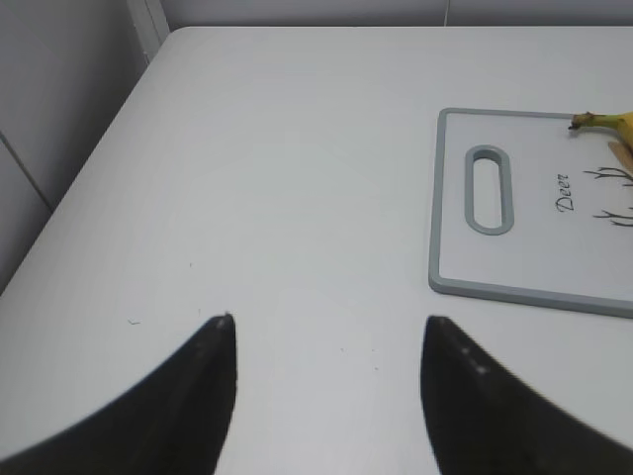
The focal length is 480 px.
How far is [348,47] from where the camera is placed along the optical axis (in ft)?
2.07

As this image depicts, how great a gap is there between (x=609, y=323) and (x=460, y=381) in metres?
0.33

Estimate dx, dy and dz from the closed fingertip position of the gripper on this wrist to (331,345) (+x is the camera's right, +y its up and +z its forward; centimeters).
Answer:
(0.7, -6.2, 24.4)

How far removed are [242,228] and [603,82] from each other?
1.386 feet

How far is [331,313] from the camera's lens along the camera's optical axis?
38.2cm

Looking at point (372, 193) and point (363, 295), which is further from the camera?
point (372, 193)

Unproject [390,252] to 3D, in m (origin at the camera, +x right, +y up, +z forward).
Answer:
(0.061, -0.029, 0.415)

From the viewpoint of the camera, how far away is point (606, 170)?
0.45m

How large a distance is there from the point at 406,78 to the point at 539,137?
169 mm

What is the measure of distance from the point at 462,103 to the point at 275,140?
0.687 feet

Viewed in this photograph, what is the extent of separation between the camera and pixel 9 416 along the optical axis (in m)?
0.35

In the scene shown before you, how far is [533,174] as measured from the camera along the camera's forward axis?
0.46m

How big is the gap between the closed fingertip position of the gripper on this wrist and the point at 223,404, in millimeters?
28

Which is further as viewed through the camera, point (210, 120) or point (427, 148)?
point (210, 120)

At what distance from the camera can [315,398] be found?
34.0 centimetres

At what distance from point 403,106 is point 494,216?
0.18 metres

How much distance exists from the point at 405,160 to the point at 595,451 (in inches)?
17.03

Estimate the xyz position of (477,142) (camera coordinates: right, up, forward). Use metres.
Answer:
(0.159, 0.077, 0.490)

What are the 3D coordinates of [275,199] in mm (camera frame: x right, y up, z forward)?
(-42, 19, 467)

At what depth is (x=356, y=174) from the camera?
48.0cm

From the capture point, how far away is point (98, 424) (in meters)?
0.07

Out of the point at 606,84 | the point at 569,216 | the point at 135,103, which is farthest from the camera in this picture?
the point at 135,103

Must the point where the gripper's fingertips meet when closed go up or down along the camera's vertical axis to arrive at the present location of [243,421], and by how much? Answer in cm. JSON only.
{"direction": "down", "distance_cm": 10.5}

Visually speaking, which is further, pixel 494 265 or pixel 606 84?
pixel 606 84

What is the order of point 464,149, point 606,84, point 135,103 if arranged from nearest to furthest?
point 464,149 < point 606,84 < point 135,103

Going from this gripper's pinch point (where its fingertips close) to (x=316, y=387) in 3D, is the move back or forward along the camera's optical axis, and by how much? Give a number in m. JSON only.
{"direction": "forward", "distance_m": 0.224}

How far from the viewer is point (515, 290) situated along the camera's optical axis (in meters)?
0.38
